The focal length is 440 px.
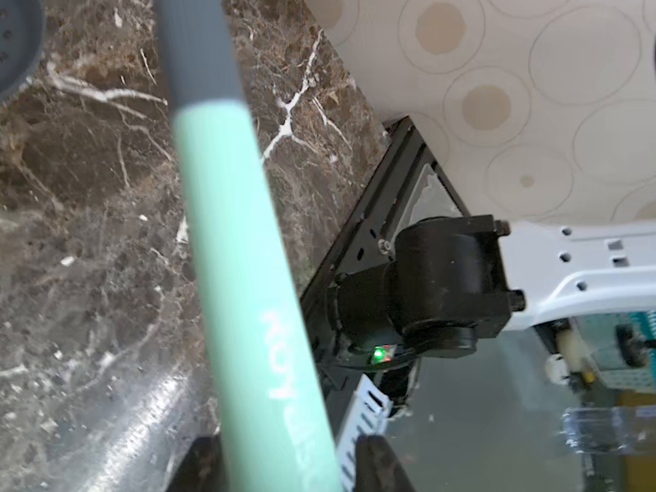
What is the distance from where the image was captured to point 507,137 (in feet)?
1.931

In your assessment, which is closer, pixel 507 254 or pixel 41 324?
pixel 41 324

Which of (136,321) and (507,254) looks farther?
(507,254)

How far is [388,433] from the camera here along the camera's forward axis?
0.414 m

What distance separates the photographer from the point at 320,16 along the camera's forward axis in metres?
0.576

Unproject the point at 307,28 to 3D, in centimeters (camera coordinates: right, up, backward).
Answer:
(-2.6, 23.8, -49.3)

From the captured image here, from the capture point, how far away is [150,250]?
288 millimetres

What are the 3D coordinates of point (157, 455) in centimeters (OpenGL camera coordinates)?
(-10.3, -11.6, -26.3)

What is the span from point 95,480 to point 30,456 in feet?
0.120

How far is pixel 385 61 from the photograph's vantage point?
1.913ft

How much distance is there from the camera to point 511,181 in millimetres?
626

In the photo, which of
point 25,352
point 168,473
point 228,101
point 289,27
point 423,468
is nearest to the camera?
point 228,101

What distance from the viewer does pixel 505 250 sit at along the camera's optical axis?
30.4 centimetres

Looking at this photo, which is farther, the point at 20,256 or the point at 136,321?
the point at 136,321

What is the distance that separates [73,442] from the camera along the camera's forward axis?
231mm

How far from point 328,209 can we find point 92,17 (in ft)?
0.836

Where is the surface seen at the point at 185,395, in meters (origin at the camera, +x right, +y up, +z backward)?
(-0.094, -0.090, -0.284)

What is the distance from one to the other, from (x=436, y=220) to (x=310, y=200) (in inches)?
5.64

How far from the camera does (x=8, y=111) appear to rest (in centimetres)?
24.0

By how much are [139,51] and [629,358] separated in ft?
2.500

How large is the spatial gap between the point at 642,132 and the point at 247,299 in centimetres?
60.0

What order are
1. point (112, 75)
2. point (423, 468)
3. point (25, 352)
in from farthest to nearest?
point (423, 468) > point (112, 75) > point (25, 352)

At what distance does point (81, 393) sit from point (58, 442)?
0.024 m
